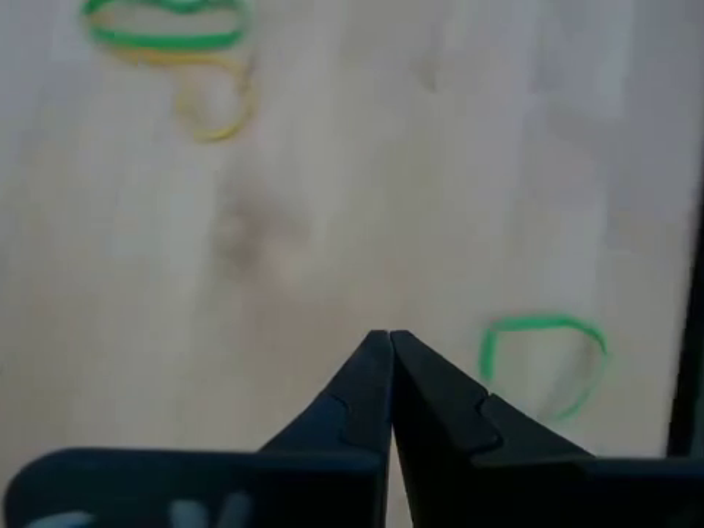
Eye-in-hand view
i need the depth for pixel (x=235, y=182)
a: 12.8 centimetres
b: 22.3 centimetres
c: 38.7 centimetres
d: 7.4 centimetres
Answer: b
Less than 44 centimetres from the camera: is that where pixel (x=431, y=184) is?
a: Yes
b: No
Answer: a
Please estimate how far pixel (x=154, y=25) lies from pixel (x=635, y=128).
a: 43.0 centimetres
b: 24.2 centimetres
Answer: b
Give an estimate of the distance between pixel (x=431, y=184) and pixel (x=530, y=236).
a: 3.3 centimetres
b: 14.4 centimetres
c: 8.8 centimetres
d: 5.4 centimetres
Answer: d
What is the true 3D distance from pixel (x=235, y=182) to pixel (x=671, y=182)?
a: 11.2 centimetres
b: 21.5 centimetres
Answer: b
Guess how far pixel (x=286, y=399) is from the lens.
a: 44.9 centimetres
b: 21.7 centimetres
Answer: b
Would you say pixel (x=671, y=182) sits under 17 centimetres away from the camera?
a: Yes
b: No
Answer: b
